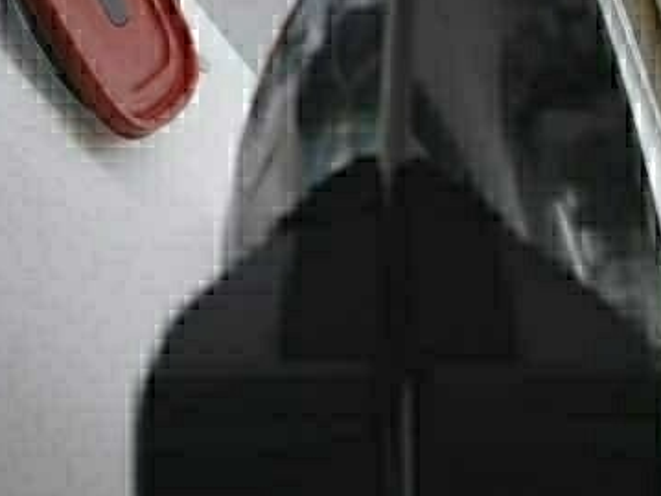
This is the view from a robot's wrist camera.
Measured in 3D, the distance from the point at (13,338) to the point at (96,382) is 1.9 inches.
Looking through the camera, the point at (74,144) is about 20.6 inches away.
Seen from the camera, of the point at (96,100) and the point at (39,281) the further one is the point at (96,100).
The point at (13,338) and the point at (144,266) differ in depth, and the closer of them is the point at (13,338).
